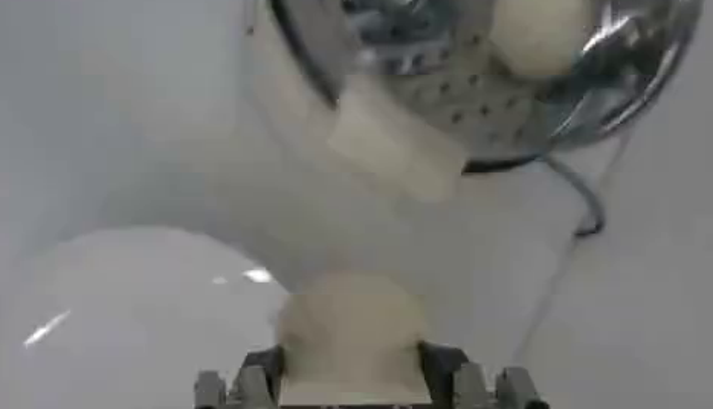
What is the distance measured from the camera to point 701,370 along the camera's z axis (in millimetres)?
593

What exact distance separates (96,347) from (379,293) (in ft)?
0.968

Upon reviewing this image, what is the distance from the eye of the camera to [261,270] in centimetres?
42.1

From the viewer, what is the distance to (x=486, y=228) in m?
0.530

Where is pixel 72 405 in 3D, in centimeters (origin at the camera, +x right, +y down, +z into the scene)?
(-22.9, 16.1, 37.6)

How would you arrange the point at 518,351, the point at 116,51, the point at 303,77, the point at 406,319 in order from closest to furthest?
1. the point at 406,319
2. the point at 303,77
3. the point at 116,51
4. the point at 518,351

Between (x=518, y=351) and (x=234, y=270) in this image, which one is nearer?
(x=234, y=270)

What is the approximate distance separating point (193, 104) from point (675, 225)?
0.555 meters

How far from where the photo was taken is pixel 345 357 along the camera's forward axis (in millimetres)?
190

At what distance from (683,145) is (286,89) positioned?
1.648 ft

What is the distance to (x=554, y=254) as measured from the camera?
55.4cm

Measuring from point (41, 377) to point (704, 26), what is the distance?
802 mm

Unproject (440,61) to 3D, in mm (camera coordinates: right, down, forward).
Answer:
(59, -101, 367)

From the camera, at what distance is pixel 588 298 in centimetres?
56.0

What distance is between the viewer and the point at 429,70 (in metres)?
0.363

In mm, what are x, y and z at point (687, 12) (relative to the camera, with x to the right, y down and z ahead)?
(216, -124, 344)

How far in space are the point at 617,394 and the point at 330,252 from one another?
1.209ft

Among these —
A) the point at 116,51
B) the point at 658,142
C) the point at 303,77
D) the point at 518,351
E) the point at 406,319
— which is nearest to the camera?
the point at 406,319

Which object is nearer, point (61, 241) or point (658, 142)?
point (61, 241)

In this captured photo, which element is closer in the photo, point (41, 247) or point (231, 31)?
point (41, 247)

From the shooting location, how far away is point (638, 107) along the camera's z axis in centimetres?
32.1

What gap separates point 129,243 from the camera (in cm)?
39.3

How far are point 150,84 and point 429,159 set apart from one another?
0.274 m
